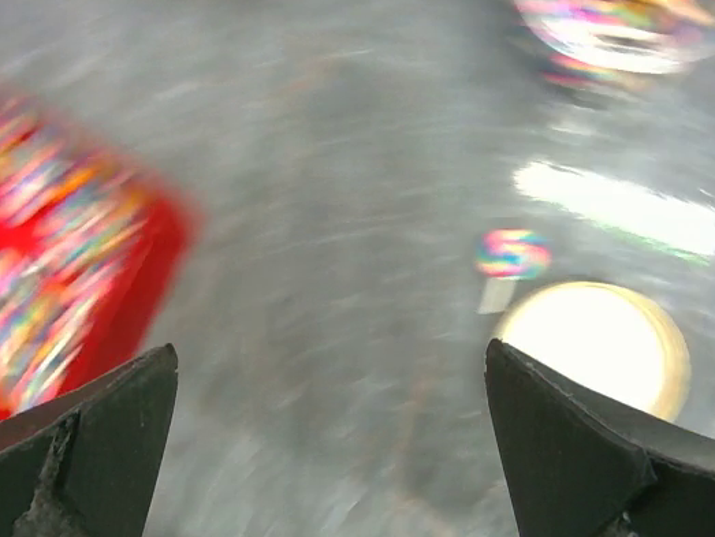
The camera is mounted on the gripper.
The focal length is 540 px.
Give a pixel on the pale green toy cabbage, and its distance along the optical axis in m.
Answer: I can't find the pale green toy cabbage in this picture.
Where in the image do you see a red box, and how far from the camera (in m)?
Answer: (21, 253), 0.315 metres
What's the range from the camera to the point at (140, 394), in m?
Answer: Close to 0.119 metres.
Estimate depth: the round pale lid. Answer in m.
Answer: I'd estimate 0.268 metres.
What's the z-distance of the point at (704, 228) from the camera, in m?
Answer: Roughly 0.266 metres from the viewpoint.
